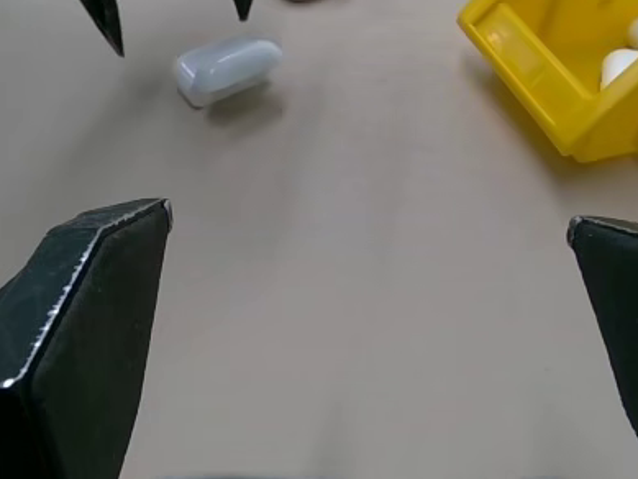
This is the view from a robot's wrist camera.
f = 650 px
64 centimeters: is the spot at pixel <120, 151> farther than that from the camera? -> No
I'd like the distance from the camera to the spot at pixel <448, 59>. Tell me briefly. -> 37.0 centimeters or so.
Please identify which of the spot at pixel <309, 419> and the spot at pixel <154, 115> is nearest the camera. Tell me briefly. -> The spot at pixel <309, 419>, it seems.
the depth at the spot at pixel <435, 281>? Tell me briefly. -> Roughly 27.0 centimeters from the viewpoint.
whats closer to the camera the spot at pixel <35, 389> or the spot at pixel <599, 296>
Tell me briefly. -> The spot at pixel <35, 389>, by the look of it.
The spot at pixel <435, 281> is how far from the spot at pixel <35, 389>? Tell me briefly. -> ~22.5 centimeters
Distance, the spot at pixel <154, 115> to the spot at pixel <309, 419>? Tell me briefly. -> Somewhere around 18.2 centimeters.
